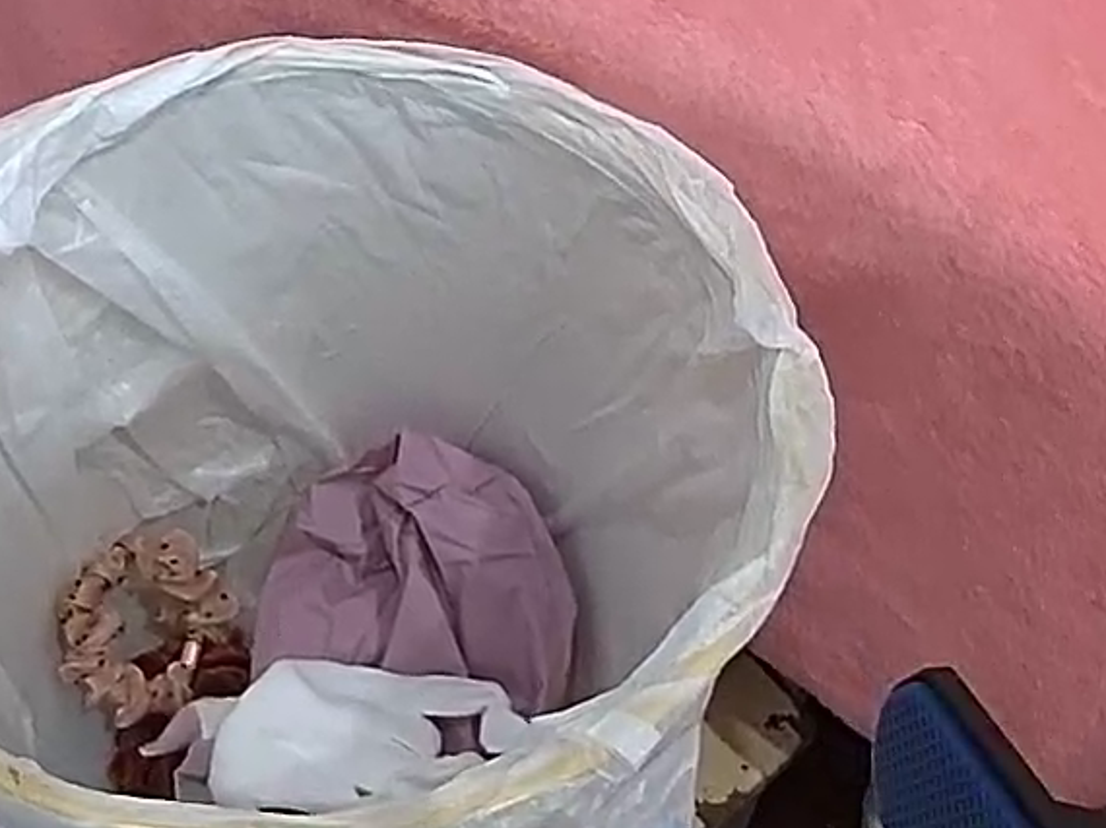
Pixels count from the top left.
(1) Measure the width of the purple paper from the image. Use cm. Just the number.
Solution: 8.3
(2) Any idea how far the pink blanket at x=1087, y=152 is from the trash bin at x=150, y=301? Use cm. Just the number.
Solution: 29.6
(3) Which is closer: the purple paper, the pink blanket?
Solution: pink blanket
